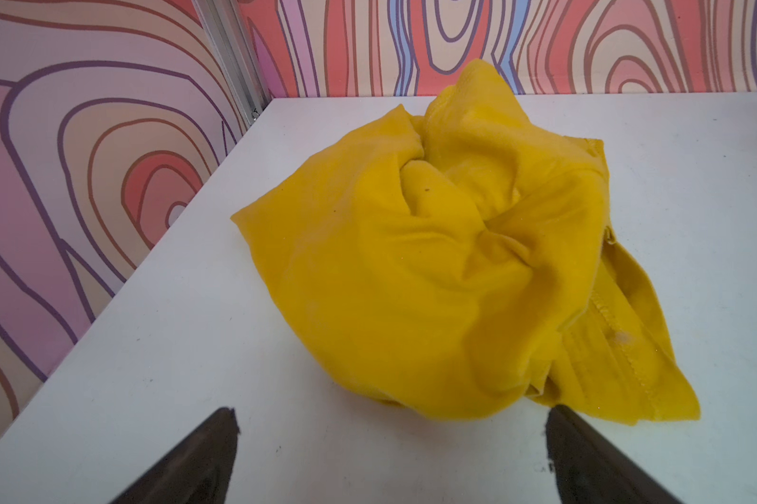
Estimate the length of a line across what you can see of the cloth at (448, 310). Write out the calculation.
Real span ~ 13.3 cm
Opposite edges: (329, 373), (609, 227)
Apparent span = sqrt((609 - 329)**2 + (373 - 227)**2) = 316 px
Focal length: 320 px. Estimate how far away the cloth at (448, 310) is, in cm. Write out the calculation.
Distance = focal length * real span / apparent span = 320 * 13.3 / 316 = 13.5 cm
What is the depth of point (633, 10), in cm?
32.8
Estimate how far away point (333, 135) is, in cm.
34.7
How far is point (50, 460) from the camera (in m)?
0.168
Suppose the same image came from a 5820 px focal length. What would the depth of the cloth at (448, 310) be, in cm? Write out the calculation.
Distance = focal length * real span / apparent span = 5820 * 13.3 / 316 = 245.0 cm
